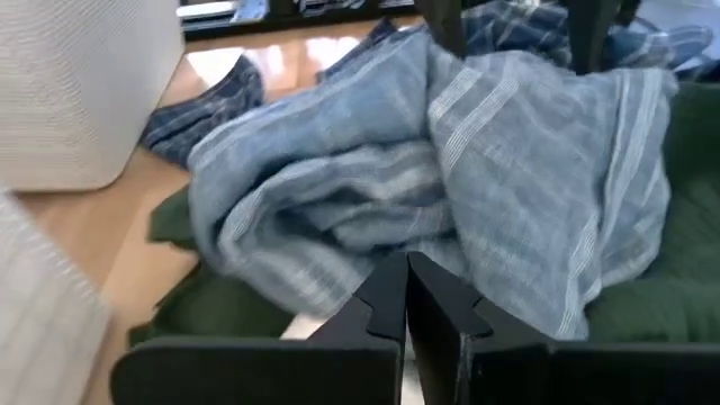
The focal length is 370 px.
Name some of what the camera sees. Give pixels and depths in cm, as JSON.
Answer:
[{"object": "pale grey-blue striped garment", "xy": [451, 169], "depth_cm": 14.6}]

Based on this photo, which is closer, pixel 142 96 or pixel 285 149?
pixel 285 149

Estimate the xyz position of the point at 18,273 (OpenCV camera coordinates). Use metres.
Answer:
(-0.177, 0.035, 0.185)

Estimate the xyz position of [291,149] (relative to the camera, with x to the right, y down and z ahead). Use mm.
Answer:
(-31, -25, 156)

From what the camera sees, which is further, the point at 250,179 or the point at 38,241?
the point at 38,241

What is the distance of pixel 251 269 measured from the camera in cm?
15.9

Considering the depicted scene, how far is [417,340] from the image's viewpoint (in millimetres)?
87

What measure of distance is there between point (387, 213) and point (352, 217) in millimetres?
15

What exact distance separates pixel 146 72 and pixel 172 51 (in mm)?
104

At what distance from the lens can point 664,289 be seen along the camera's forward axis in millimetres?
162

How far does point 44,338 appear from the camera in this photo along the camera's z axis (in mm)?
198

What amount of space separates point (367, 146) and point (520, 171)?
0.06m

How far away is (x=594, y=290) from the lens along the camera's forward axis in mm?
158

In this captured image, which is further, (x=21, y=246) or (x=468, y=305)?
(x=21, y=246)

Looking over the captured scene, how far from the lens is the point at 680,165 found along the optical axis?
24.9 cm

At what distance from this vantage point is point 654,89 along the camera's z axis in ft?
0.56

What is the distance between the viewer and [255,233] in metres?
0.16

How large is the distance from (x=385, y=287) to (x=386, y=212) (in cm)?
7.9
